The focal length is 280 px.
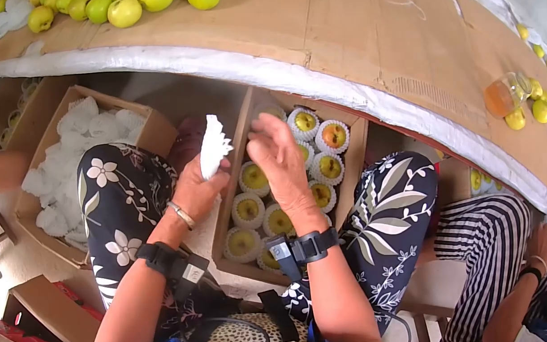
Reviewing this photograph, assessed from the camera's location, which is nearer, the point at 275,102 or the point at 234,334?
the point at 234,334

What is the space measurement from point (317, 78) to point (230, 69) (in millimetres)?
135

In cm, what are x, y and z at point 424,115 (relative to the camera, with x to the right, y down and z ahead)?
(26.0, -10.4, 41.7)

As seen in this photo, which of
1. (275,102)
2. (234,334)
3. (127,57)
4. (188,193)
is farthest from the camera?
(275,102)

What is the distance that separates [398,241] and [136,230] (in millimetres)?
347

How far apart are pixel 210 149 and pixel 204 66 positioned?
0.160 metres

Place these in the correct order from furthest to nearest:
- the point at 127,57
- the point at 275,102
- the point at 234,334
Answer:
the point at 275,102 → the point at 127,57 → the point at 234,334

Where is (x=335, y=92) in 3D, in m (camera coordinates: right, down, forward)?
(0.100, -0.124, 0.416)

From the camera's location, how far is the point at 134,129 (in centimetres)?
63.9

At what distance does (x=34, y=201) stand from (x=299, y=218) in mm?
649

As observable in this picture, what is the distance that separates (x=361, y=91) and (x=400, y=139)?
0.554m

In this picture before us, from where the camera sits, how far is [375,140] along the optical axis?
0.898m

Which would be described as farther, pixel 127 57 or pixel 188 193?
pixel 127 57

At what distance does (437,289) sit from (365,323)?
0.661 m

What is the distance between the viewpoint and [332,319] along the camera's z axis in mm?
309

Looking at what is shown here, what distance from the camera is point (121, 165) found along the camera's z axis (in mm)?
323

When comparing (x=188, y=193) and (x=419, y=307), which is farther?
(x=419, y=307)

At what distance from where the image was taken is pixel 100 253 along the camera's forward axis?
0.298 m

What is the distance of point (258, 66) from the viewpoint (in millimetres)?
412

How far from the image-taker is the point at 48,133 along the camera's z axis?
0.526 m

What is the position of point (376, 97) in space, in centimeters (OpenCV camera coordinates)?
(16.9, -12.3, 41.6)

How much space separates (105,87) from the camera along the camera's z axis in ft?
2.638

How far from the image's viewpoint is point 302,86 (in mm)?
416
